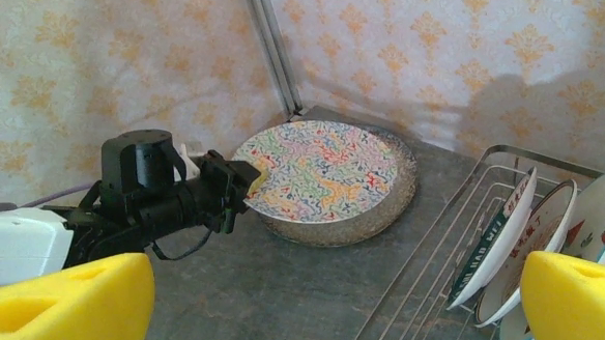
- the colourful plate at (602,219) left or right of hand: Right
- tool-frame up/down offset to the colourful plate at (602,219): 7.2 inches down
